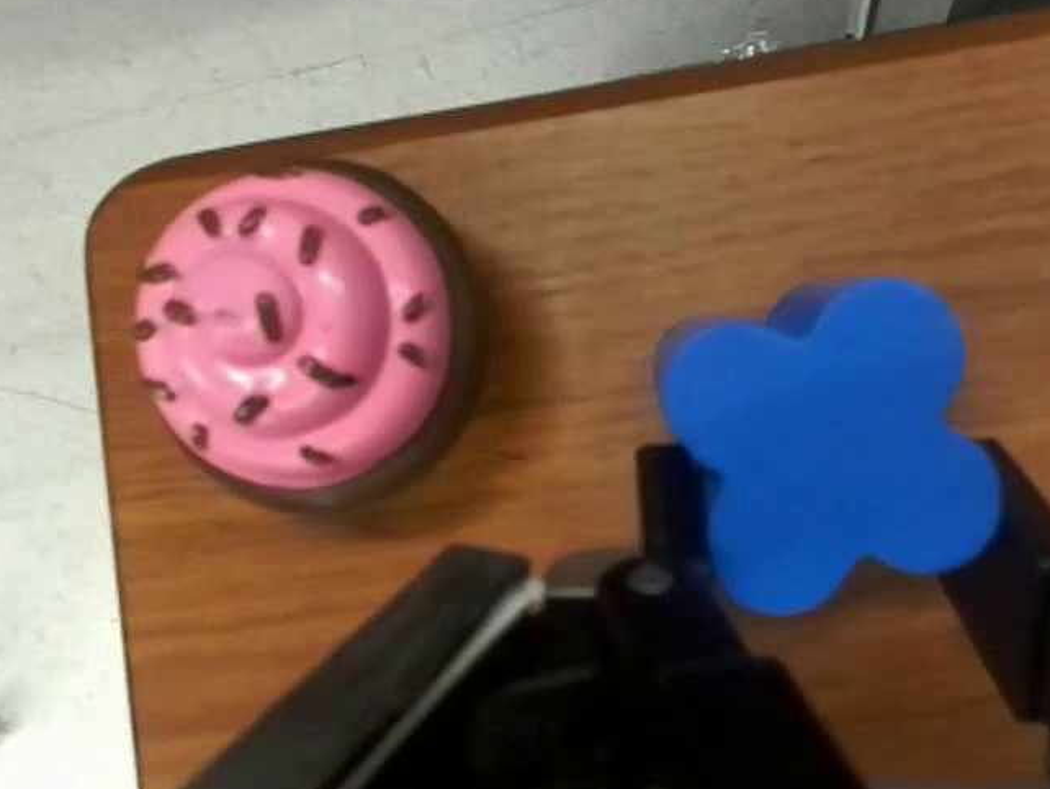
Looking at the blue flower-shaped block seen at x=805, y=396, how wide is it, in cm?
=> 3.3
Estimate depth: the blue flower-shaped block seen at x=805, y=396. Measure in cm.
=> 15.9
